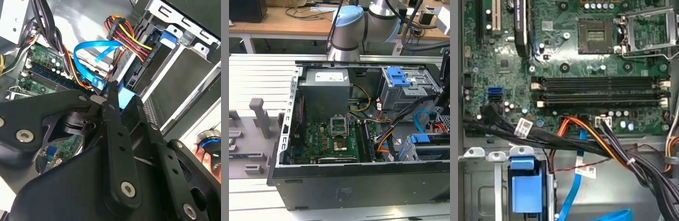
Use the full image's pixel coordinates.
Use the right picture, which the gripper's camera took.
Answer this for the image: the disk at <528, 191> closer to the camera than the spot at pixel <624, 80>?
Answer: Yep.
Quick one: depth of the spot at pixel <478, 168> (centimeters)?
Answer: It's roughly 36.3 centimeters from the lens.
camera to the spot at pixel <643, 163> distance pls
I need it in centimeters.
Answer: I'd estimate 30.9 centimeters.
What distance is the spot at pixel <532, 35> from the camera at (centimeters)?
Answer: 34.4 centimeters, roughly.
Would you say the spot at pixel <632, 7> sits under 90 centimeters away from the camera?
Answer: Yep.
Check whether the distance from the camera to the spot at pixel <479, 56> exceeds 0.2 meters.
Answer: Yep.
